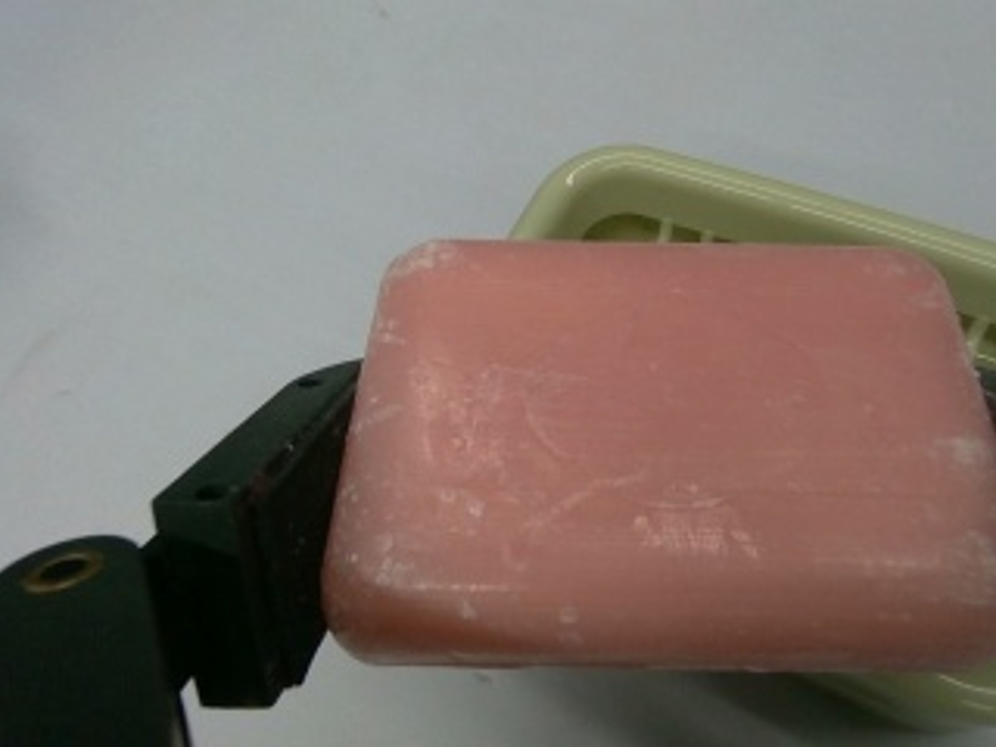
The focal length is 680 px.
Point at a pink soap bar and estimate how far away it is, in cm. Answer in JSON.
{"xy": [676, 477], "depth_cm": 6.9}
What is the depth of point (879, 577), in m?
0.064
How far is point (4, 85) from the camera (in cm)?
24.0
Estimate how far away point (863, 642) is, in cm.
6.4
